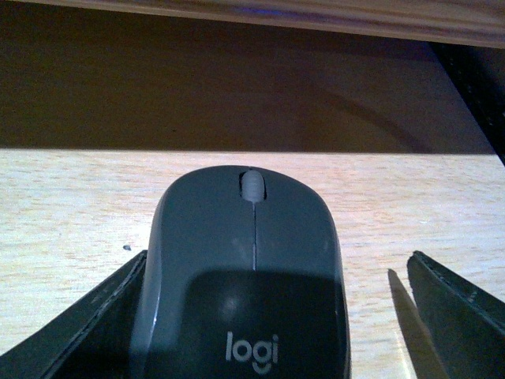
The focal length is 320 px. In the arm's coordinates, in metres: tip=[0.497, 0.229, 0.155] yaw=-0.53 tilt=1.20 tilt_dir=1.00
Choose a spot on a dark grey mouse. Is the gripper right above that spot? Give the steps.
Dark grey mouse: at (244, 269)
Where the gripper would land: (277, 263)
Gap right in the picture ≈ -0.012 m
Gap up in the picture ≈ -0.011 m
Picture right, in the arm's axes = (cos(yaw), sin(yaw)) = (cos(-0.53), sin(-0.53)) = (0.863, -0.506)
Picture up, in the arm's axes = (-sin(yaw), cos(yaw)) = (0.506, 0.863)
Move = gap right × picture right + gap up × picture up = -0.012 × (0.863, -0.506) + (-0.011) × (0.506, 0.863) = (-0.016, -0.003) m
Target = tip + move = (0.497, 0.229) + (-0.016, -0.003) = (0.481, 0.226) m
Distance to move = √((-0.016)² + (-0.003)²) = 0.016 m
Lined up (within 0.02 m)? 0.016 < 0.02, so yes
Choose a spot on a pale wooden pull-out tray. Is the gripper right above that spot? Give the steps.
Pale wooden pull-out tray: at (70, 197)
Where the gripper would land: (277, 263)
Gap right in the picture ≈ -0.074 m
Gap up in the picture ≈ 0.023 m
Picture right, in the arm's axes = (cos(yaw), sin(yaw)) = (cos(-0.53), sin(-0.53)) = (0.863, -0.506)
Picture up, in the arm's axes = (-sin(yaw), cos(yaw)) = (0.506, 0.863)
Move = gap right × picture right + gap up × picture up = -0.074 × (0.863, -0.506) + 0.023 × (0.506, 0.863) = (-0.052, 0.057) m
Target = tip + move = (0.497, 0.229) + (-0.052, 0.057) = (0.445, 0.286) m
Distance to move = √((-0.052)² + 0.057²) = 0.077 m
Lined up (within 0.02 m)? 0.077 ≥ 0.02, so no
